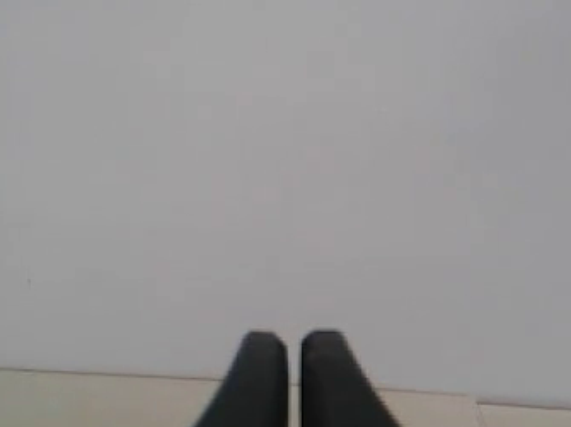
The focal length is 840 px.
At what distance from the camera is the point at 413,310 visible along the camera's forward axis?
63.8 centimetres

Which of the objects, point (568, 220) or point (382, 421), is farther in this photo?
point (568, 220)

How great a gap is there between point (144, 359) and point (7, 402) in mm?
100

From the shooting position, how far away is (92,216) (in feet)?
1.843

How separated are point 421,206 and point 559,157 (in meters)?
0.097

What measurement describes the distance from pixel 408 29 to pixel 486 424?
0.356 meters

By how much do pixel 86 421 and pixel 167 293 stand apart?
11.1 centimetres

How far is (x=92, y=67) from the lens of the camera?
49.2 centimetres

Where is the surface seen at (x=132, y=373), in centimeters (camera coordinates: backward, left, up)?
(-66.3, 11.8, -12.3)

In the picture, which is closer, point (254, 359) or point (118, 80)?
point (254, 359)

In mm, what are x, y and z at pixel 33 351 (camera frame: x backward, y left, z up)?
(-637, 186, -102)

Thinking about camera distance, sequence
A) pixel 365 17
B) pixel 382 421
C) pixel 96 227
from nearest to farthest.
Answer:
pixel 382 421, pixel 365 17, pixel 96 227

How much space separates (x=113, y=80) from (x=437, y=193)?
0.742 ft

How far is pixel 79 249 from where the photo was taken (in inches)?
22.74

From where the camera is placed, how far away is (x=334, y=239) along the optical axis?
58.8cm

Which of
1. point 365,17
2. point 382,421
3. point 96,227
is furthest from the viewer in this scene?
point 96,227

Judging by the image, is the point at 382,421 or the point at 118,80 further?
the point at 118,80

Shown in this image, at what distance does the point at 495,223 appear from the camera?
589mm

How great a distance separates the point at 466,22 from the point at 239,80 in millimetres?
139

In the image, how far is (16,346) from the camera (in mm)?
631

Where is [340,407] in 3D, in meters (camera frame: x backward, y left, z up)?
(-0.094, -0.006, -0.021)

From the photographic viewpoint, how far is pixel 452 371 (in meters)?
0.686

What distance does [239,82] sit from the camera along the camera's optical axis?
50.5 centimetres
